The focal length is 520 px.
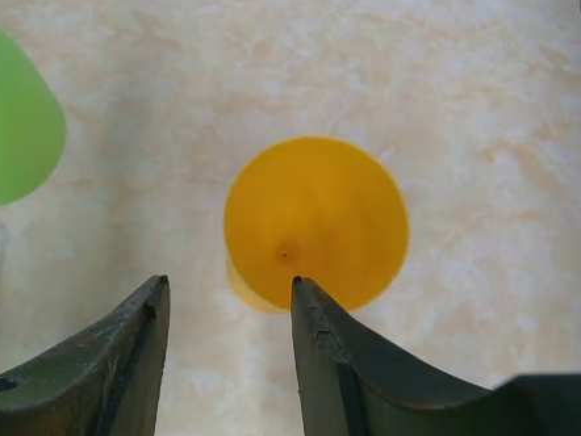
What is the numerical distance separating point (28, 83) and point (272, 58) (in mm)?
238

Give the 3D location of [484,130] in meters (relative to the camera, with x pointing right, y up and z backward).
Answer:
(0.159, 0.072, -0.437)

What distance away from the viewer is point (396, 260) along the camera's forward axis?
0.775ft

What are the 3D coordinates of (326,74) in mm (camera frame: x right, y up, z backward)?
(29, 119, -429)

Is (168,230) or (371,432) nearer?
(371,432)

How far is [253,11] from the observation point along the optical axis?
1.415 feet

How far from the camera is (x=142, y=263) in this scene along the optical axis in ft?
1.242

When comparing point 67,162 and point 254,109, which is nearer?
point 67,162

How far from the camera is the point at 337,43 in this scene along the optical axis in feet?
1.429

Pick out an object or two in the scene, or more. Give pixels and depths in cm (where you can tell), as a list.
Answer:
- orange wine glass (317,219)
- table (481,89): 44.4 cm

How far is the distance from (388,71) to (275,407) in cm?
28.2

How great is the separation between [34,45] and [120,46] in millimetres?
69

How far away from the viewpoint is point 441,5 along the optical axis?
0.456 metres

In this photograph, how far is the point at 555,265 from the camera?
42.2 centimetres

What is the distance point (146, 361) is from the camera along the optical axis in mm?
101

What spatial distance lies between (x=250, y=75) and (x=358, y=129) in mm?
98

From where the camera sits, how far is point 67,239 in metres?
0.374

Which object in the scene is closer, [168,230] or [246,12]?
[168,230]
